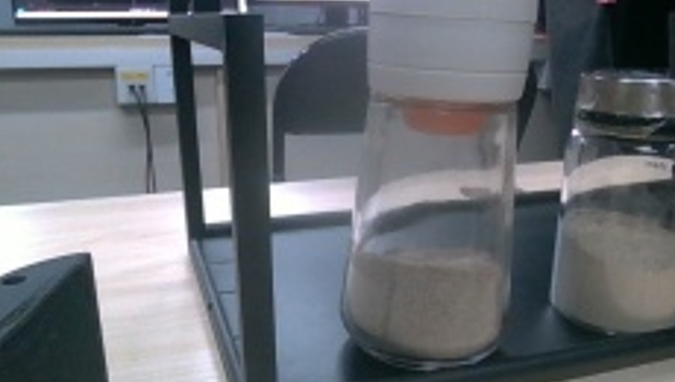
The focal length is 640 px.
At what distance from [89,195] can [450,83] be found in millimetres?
1537

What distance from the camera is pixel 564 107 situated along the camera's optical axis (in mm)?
1733

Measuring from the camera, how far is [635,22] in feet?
5.45

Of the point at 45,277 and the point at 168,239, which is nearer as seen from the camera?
the point at 45,277

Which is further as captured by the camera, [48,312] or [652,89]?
[652,89]

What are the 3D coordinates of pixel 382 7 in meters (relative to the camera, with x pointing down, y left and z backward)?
(-0.073, -0.018, -0.262)

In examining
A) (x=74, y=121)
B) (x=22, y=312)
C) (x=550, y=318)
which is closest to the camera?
(x=22, y=312)

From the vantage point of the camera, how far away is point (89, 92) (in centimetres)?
157.9

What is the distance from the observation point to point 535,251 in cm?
43.3

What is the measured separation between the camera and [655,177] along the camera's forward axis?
302 millimetres

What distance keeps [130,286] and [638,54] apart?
5.293ft

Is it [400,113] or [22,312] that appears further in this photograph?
[400,113]

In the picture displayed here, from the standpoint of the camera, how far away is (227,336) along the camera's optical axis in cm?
30.6

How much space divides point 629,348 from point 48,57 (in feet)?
4.96

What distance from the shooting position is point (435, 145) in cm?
26.9

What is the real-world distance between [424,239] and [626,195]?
0.11 metres

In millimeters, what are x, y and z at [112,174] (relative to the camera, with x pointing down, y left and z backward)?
(-39, 571, -1640)

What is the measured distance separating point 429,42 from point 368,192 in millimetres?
75

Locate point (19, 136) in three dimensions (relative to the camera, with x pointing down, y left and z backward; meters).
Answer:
(-0.128, 0.759, -1.543)

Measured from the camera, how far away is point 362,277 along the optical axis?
295 mm

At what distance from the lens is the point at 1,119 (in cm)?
152.1

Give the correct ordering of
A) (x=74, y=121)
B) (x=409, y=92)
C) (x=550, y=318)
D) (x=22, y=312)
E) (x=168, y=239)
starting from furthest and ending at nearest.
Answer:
(x=74, y=121) > (x=168, y=239) > (x=550, y=318) > (x=409, y=92) > (x=22, y=312)

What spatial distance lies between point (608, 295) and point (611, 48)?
150.6cm
